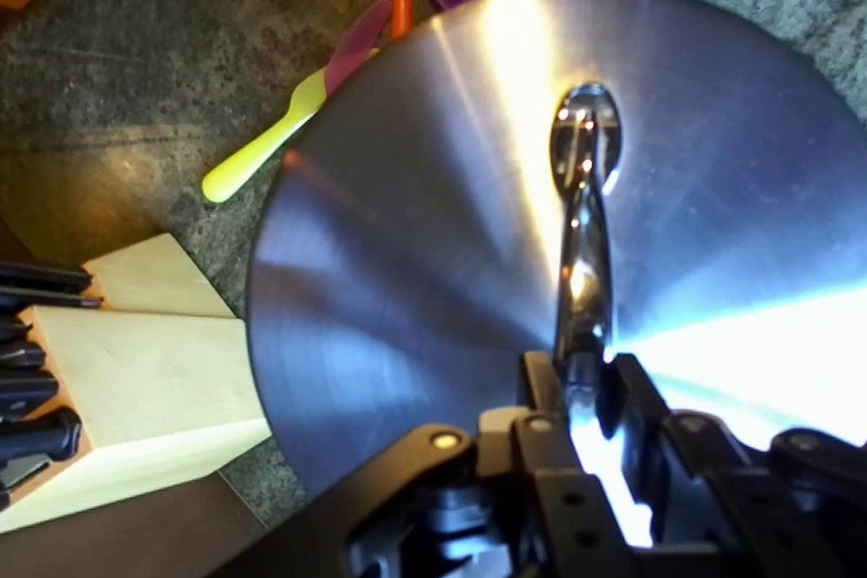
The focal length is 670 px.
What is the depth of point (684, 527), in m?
0.118
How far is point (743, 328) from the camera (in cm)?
17.8
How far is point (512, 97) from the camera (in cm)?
16.8
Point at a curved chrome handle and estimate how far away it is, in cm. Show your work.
Location: (584, 133)
Edge pixels: (585, 84), (585, 387)
Span in the image = 387 - 84 = 303 px
Real span ≈ 7.5 cm
Depth = focal length × real span / span in the image = 670 × 7.5 / 303 = 16.6 cm
